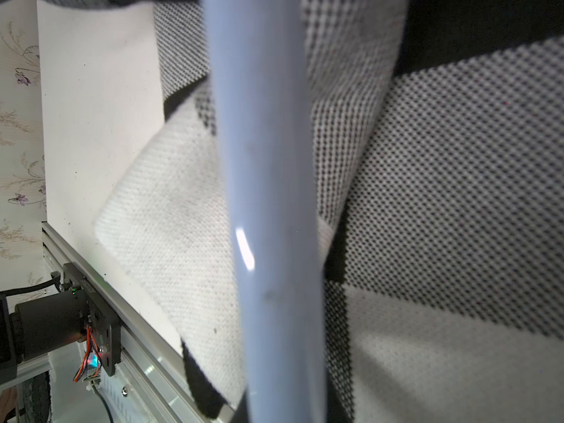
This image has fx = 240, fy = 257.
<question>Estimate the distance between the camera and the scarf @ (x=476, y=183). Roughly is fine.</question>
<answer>approx. 6 centimetres</answer>
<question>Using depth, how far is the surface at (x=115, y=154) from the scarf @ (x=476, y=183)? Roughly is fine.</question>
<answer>approx. 30 centimetres</answer>
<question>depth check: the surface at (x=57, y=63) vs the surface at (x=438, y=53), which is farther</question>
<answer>the surface at (x=57, y=63)</answer>
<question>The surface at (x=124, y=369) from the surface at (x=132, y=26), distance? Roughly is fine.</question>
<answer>approx. 32 centimetres</answer>
